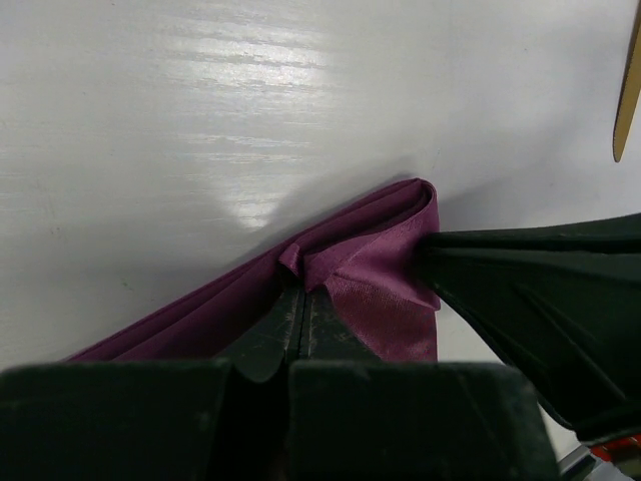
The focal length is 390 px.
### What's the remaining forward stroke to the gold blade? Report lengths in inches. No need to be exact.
Approximately 5 inches.

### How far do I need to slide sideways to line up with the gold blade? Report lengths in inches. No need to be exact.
Roughly 8 inches right.

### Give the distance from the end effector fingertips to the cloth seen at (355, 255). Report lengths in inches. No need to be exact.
I estimate 1 inch.

